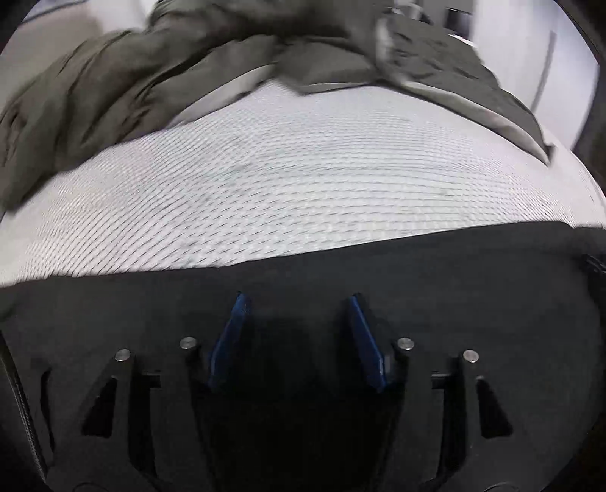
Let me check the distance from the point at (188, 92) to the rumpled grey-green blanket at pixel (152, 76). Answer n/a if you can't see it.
3.3 in
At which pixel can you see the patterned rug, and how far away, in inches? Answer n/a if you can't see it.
n/a
